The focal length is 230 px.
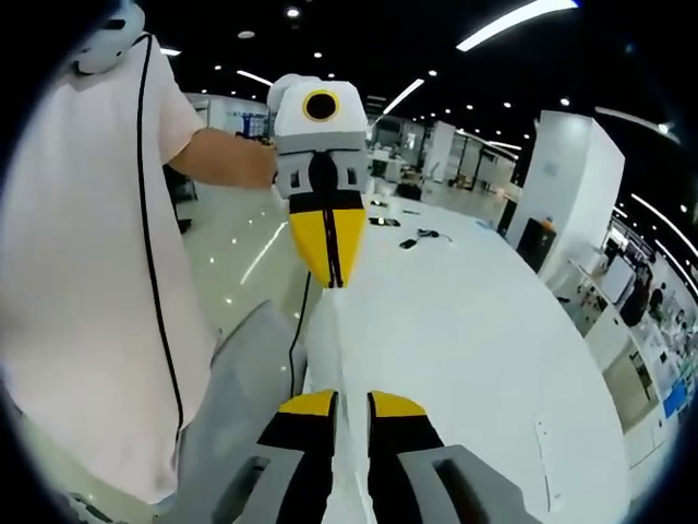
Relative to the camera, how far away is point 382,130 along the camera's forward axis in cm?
560.3

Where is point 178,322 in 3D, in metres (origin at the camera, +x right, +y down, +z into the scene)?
(-0.182, 0.044, 0.193)

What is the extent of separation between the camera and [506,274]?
0.967 meters

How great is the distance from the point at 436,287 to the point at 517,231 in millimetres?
2836

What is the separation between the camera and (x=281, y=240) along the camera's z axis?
2720 millimetres

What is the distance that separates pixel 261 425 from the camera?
30.2 centimetres

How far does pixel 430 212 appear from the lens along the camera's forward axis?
153.0 centimetres

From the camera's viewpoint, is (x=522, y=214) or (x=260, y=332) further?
(x=522, y=214)

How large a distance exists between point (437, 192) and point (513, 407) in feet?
19.318

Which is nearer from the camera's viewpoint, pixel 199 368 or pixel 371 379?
pixel 199 368

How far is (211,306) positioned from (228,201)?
2.755 meters

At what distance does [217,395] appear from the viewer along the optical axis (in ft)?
0.830

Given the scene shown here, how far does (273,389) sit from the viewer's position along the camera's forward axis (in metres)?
0.363

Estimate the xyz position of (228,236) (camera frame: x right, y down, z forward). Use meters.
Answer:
(-1.547, -0.578, 2.621)

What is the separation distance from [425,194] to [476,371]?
5230 millimetres

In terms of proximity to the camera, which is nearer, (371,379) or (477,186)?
(371,379)

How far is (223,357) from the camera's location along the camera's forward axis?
0.296m

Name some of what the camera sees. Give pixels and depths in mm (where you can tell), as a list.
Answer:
- clear plastic zip bag (337, 349)
- white table (480, 326): 638 mm
